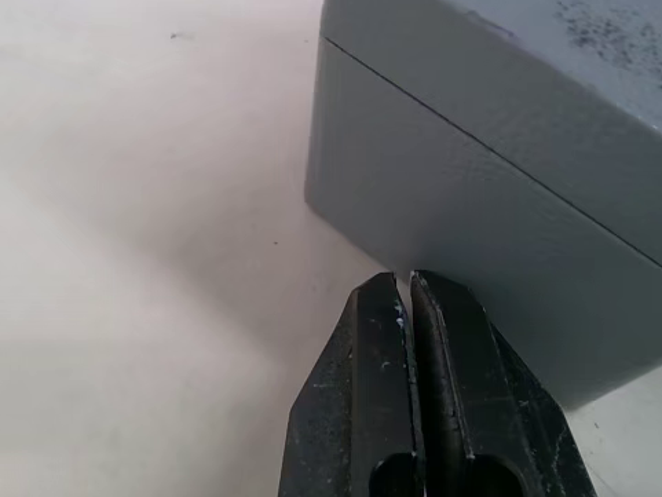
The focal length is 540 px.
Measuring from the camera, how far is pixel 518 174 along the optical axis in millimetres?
70

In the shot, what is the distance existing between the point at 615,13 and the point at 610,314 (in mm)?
40

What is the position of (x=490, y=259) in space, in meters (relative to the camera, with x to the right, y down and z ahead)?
(0.024, 0.002, 0.081)

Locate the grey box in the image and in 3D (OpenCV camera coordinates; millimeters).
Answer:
(490, 233), at (23, -2, 78)

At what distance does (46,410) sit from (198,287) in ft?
0.103

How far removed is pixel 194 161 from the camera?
11.6 cm

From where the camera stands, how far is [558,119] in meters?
0.062

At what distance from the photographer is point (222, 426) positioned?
0.290ft

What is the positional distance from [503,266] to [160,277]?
0.061 m

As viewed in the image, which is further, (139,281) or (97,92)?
(97,92)

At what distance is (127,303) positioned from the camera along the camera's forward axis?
0.097 m

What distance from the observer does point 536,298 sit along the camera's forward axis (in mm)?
80

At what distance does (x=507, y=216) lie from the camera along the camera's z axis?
75mm

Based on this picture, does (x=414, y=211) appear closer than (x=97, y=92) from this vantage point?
Yes

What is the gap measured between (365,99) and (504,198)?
24 mm

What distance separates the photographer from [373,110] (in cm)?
7.8

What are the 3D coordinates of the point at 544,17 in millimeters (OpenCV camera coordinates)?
(26, -28, 64)

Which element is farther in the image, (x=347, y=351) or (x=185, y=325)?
(x=185, y=325)
